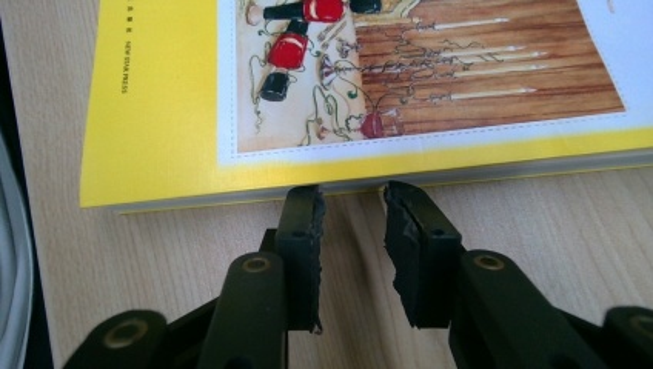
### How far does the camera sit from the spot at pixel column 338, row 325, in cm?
10.7 centimeters.

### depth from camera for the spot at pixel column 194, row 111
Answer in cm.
9.0 centimeters.

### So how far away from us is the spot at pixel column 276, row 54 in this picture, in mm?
99 millimeters.

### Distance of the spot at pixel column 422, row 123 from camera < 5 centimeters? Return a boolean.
False

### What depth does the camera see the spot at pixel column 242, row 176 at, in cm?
8.5 centimeters.

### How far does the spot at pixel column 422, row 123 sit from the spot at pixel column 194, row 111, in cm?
6.2 centimeters.

